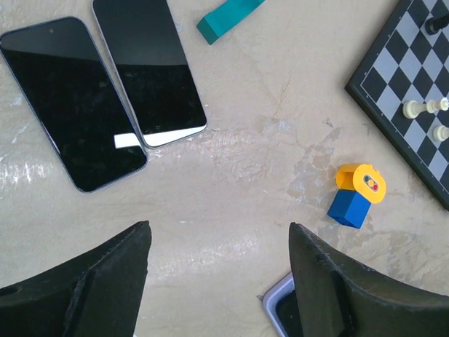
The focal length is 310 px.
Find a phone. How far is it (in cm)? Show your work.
Location: (48, 50)
Edges: (36, 25), (113, 180)
Span in the image = √((113 - 36)² + (180 - 25)²) = 173 px
Actual span ≈ 14.7 cm
Depth = focal length × actual span / span in the image = 310 × 14.7 / 173 = 26.3 cm
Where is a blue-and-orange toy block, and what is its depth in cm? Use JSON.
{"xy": [350, 207], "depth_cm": 38.9}
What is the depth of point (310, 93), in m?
0.39
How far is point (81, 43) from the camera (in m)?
0.28
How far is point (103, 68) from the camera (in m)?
0.28
